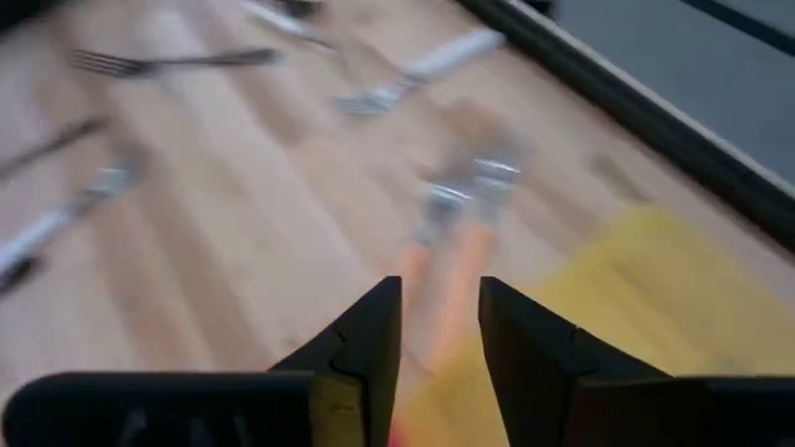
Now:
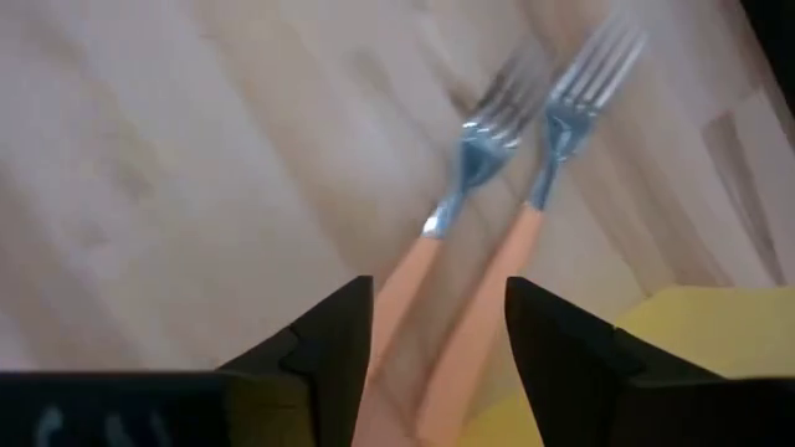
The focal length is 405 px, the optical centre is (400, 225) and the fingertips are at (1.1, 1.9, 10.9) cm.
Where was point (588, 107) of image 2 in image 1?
[509, 168]
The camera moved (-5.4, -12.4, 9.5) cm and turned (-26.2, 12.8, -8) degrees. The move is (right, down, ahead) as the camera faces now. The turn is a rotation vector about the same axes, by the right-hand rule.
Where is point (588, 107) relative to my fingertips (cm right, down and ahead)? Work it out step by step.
Match in image 1: (509, 168)
Lens distortion: small
Corrected for the turn = (509, 168) rotated by (26.2, -12.8, 8) degrees = (448, -30)
Parallax in x = 448 - 588 = -140 px
Pixels from centre = 448 - 400 = 48 px
Depth = (focal length × move right - pixels from centre × move ahead) / parallax = (405 × (-5.4) - 48 × 9.5) / (-140) = (-2187 - 456) / (-140) = -2643 / (-140) = 18.9 cm
Right of the camera = (x - centre x) × depth / focal length = (588 - 400) × 18.9 / 405 = 8.8 cm
Down from the camera = (y - centre y) × depth / focal length = (107 - 225) × 18.9 / 405 = -5.5 cm
From the fingertips = (right, down, depth) - fingertips = (8.8, -5.5, 18.9) - (1.1, 1.9, 10.9) = (7.7, -7.4, 8.0) cm
Is that point where the fingertips would close? no
